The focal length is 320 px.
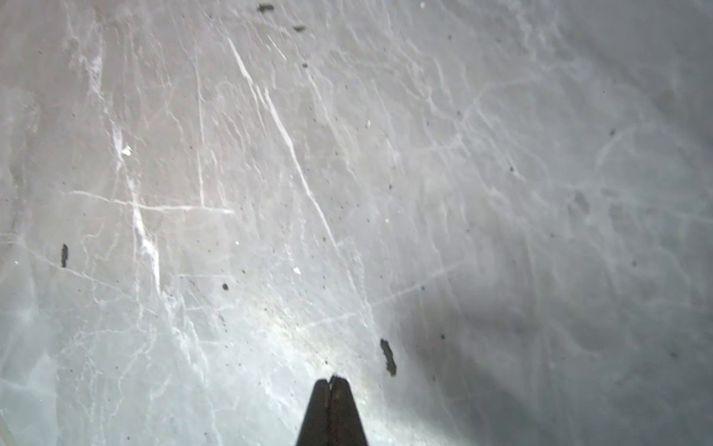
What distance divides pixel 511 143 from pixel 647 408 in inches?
3.52

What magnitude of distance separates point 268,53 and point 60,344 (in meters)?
0.21

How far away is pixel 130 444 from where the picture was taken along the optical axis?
168 millimetres

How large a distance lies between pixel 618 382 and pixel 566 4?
0.407 ft

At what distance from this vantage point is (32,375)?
196mm

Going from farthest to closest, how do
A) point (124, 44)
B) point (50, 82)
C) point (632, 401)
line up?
point (50, 82) > point (124, 44) > point (632, 401)

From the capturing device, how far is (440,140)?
132mm

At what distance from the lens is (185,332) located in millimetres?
162

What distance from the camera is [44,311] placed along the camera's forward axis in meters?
0.20

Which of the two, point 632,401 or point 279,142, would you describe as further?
point 279,142

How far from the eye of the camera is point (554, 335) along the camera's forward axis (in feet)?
0.38

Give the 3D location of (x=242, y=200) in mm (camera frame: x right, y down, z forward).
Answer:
(-59, -11, 158)

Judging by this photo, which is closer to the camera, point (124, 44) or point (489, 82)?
point (489, 82)

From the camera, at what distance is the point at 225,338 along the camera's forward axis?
0.15 m

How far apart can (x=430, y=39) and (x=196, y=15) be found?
0.14 metres

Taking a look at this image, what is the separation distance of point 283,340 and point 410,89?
11.9 cm

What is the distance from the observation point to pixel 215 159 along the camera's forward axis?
16.5 cm

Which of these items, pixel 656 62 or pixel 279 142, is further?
pixel 279 142

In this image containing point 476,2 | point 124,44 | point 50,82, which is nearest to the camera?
point 476,2

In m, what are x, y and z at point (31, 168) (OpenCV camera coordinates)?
(-0.241, -0.038, 0.214)

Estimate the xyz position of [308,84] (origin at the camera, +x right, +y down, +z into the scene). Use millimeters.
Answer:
(-24, -63, 151)

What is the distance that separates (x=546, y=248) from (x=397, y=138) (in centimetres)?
6.8

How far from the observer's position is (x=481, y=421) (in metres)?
0.12
